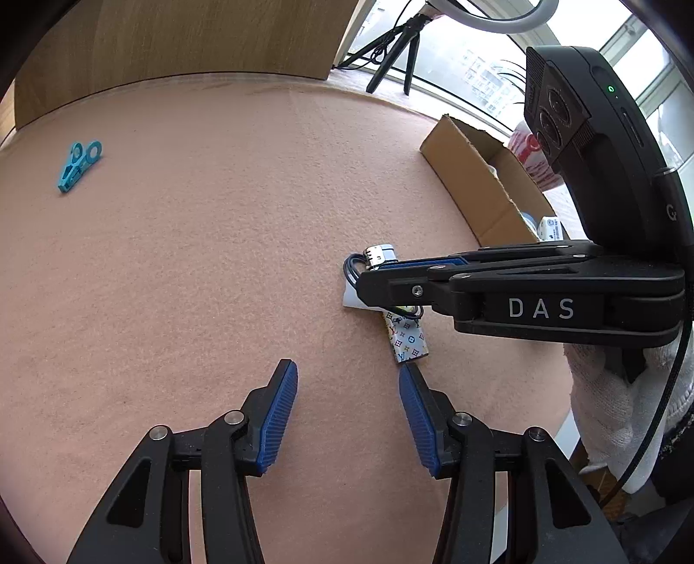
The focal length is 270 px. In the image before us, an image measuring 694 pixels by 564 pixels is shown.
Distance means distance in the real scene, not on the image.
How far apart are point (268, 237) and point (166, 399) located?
121 mm

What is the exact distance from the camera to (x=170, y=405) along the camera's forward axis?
0.109 metres

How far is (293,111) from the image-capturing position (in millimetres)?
250

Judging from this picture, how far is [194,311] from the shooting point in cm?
13.5

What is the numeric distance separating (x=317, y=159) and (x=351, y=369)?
0.188 meters

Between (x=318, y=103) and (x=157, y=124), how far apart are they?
0.199 m

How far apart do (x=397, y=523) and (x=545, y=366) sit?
24.2 centimetres

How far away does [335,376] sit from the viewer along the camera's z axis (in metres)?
0.153

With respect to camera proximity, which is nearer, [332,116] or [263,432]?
[263,432]

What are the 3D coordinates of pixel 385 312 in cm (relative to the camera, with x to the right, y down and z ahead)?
(2.5, 1.1, 17.7)

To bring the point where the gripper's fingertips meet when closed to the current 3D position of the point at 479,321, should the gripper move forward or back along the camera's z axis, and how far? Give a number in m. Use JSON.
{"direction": "back", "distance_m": 0.048}

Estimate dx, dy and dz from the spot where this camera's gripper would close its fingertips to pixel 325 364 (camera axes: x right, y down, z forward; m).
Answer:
(-0.013, 0.005, 0.023)

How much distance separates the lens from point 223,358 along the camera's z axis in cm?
13.2

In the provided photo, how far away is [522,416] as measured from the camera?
0.199 m

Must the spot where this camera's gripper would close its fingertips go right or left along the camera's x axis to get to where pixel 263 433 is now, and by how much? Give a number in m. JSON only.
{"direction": "left", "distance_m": 0.025}

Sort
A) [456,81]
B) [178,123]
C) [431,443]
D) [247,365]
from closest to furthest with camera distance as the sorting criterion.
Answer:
[431,443] → [247,365] → [178,123] → [456,81]

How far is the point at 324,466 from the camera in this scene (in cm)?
12.8

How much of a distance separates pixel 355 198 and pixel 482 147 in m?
0.266

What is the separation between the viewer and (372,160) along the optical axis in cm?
25.9

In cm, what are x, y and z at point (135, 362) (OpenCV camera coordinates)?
(-11.7, 3.6, 10.9)

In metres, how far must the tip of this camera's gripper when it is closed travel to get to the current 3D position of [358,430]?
0.047

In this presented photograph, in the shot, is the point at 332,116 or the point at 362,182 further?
the point at 332,116

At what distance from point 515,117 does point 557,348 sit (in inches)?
34.88

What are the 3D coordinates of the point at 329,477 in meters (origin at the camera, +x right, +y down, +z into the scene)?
(-0.011, 0.103, 0.126)

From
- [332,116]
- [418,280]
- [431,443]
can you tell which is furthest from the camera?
[332,116]

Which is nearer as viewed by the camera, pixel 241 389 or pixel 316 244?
pixel 241 389

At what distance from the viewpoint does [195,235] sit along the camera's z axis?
0.500 ft
